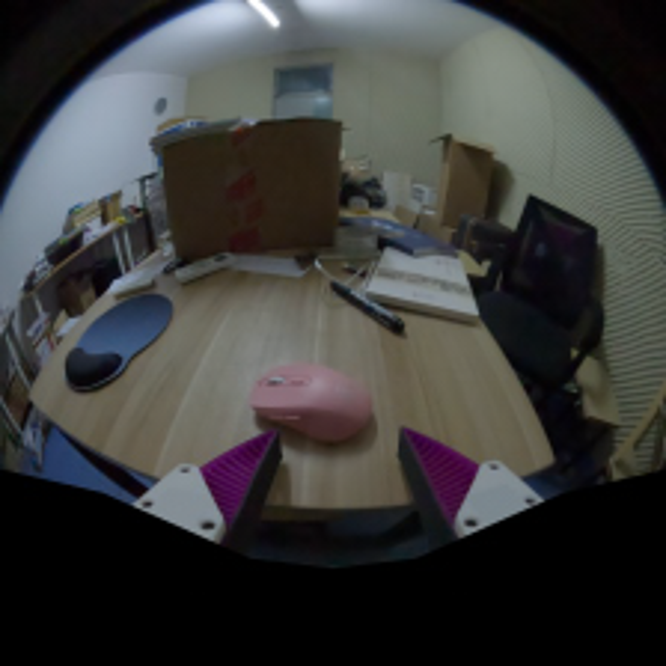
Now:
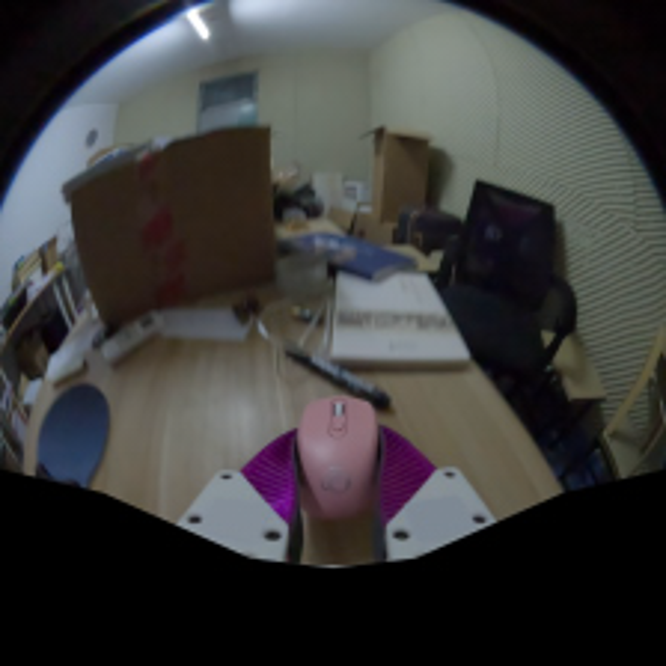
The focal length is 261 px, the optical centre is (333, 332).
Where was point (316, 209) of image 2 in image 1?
[380, 201]
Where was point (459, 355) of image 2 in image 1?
[470, 311]
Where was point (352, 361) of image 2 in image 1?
[381, 297]
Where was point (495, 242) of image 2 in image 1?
[541, 258]
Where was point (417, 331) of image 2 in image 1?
[439, 290]
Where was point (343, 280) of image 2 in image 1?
[389, 252]
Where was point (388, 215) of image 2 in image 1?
[449, 220]
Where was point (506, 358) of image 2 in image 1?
[532, 361]
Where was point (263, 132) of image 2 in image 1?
[335, 125]
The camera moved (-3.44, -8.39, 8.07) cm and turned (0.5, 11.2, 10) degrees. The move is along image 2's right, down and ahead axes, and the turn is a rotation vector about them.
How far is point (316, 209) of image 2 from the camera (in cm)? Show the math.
Same point in image 1: (380, 201)
Lens distortion: too large to triangulate
Estimated depth ~ 101.7 cm
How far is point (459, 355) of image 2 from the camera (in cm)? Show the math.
Same point in image 1: (470, 311)
Lens distortion: too large to triangulate
Estimated depth ~ 29.9 cm
